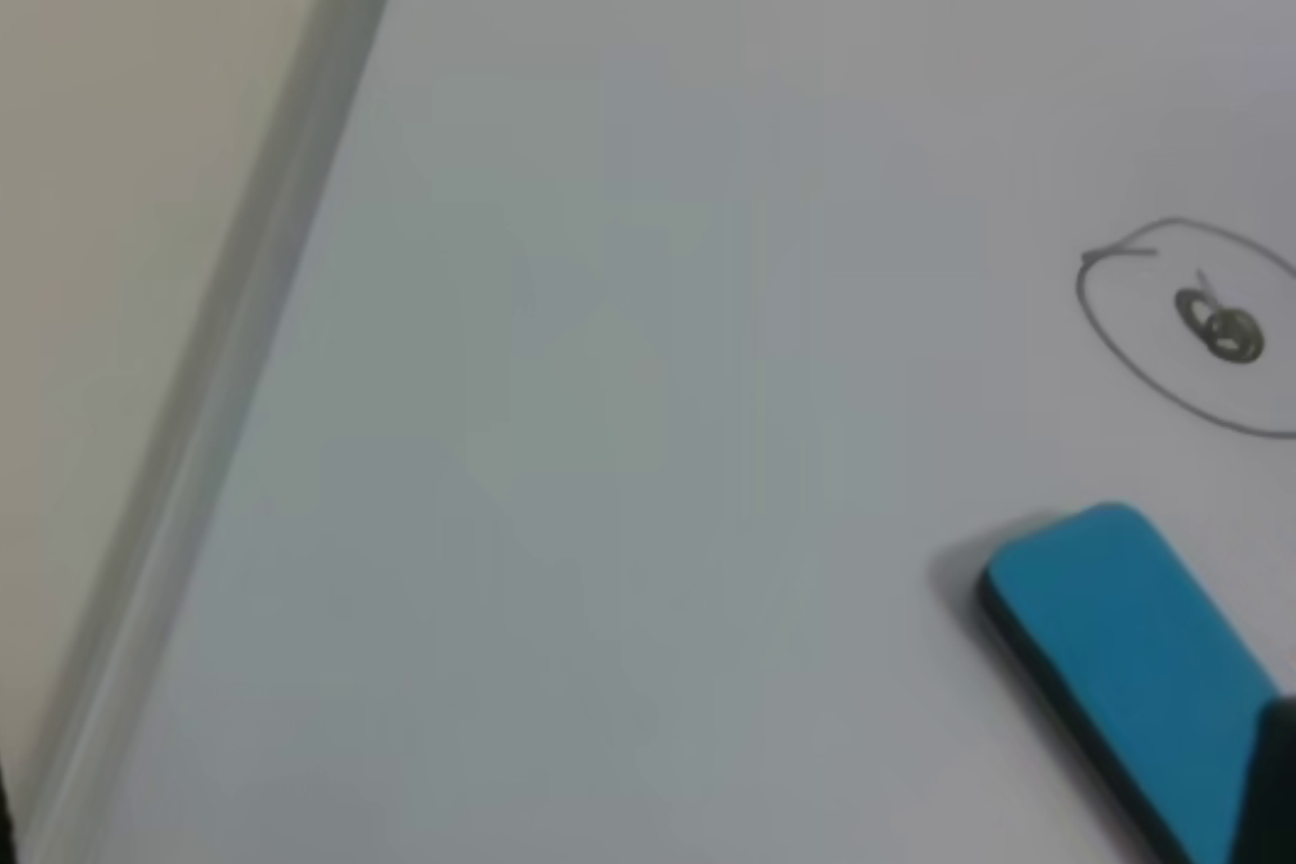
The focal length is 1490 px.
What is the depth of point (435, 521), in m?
0.386
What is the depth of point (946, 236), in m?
0.451
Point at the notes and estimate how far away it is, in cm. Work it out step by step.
Location: (1206, 322)
Edge pixels: (1186, 287), (1255, 357)
Apparent span = sqrt((1255 - 1186)^2 + (357 - 287)^2) = 98 px
True span: about 2.8 cm
Distance = focal length * true span / apparent span = 1490 * 2.8 / 98 = 42.6 cm
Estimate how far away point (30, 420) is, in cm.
39.2
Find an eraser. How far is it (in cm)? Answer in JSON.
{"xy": [1137, 686], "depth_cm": 36.0}
